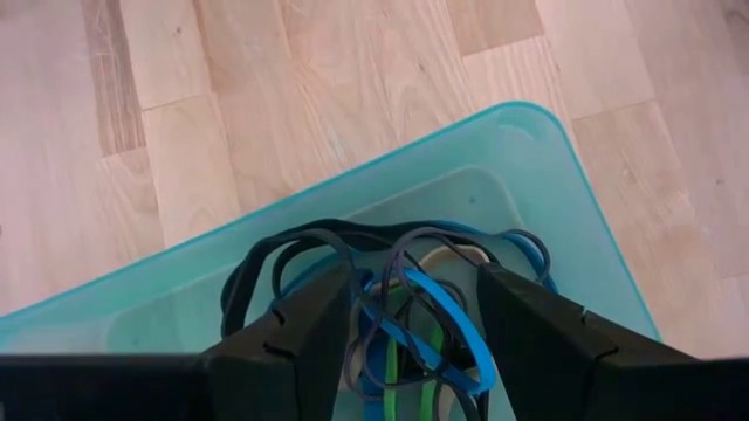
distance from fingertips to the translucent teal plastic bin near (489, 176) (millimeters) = 115
